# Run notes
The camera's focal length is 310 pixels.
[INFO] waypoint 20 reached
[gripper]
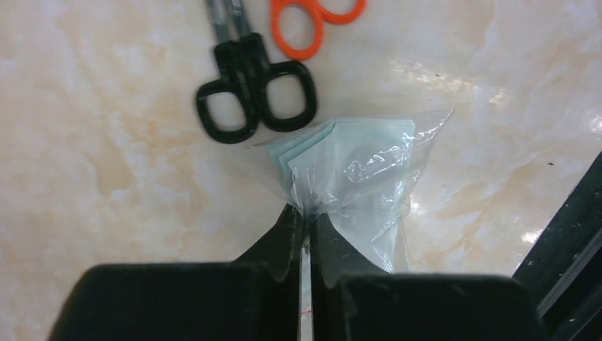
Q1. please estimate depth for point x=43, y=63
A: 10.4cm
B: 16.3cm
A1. B

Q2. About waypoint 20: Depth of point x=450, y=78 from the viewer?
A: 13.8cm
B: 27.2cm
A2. A

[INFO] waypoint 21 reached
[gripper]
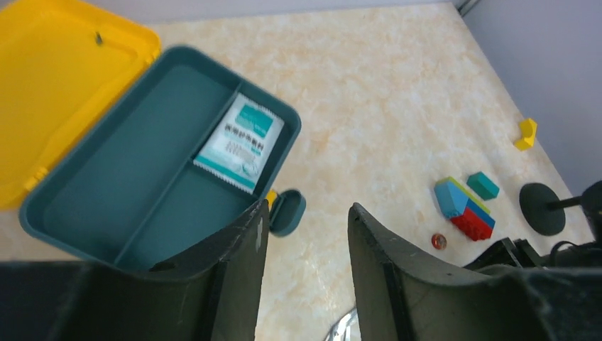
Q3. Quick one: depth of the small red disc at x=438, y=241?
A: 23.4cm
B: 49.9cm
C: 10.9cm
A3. B

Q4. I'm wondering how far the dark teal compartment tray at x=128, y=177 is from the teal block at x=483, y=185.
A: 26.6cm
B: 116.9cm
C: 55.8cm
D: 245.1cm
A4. C

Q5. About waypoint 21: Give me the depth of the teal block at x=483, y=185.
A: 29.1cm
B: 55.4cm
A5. B

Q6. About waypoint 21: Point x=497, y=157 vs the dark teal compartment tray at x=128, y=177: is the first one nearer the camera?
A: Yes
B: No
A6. B

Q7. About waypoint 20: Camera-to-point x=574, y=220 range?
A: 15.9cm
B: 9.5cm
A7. A

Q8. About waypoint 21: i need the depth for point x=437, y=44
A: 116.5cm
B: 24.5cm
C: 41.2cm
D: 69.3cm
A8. D

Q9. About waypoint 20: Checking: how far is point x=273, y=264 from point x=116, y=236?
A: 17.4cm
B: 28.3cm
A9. A

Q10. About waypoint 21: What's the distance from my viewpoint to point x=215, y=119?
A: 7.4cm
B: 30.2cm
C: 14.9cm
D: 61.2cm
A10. B

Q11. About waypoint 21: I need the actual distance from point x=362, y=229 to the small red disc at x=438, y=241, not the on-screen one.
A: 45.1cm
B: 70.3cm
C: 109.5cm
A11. A

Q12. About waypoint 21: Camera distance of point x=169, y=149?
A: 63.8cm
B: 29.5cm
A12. B

